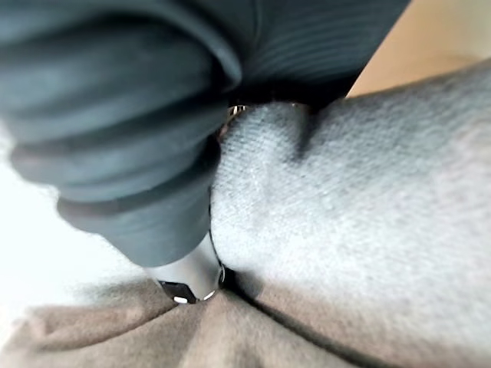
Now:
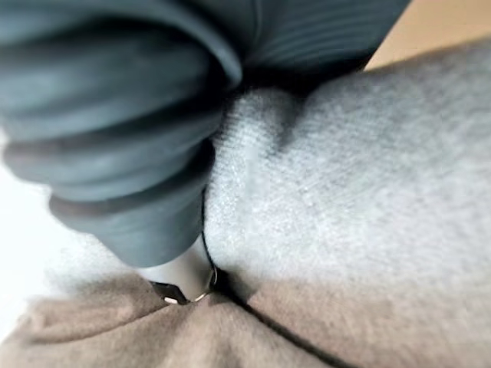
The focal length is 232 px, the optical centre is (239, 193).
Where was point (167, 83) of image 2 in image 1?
on the gripper
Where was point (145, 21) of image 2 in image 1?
on the gripper
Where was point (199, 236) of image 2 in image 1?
on the gripper
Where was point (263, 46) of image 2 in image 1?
on the gripper
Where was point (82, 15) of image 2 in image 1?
on the gripper
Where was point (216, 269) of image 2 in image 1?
on the gripper
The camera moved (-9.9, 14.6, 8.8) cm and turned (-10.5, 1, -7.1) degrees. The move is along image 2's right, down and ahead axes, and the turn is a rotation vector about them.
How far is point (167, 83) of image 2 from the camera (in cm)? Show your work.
Match in image 1: it moves with the camera, so can't triangulate
Depth ≈ 4.0 cm
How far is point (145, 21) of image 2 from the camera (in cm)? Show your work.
Match in image 1: it moves with the camera, so can't triangulate
Depth ≈ 3.3 cm
